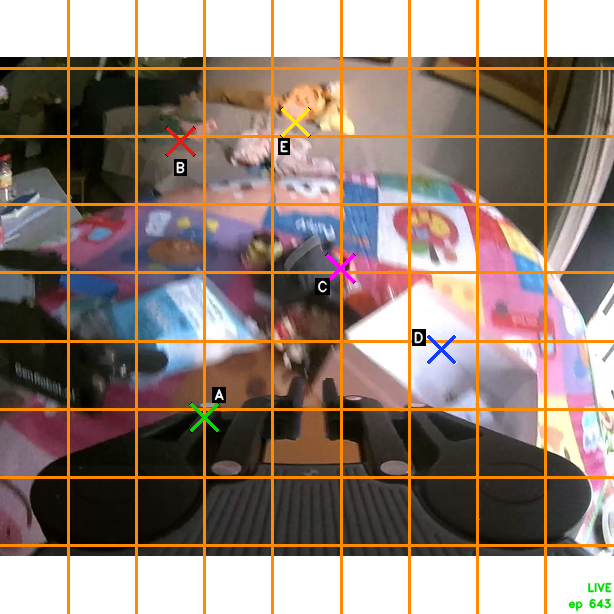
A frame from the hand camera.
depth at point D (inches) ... 12.4
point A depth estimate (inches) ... 3.1
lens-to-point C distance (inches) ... 12.0
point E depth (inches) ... 50.1
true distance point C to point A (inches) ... 9.8
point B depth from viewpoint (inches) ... 47.7
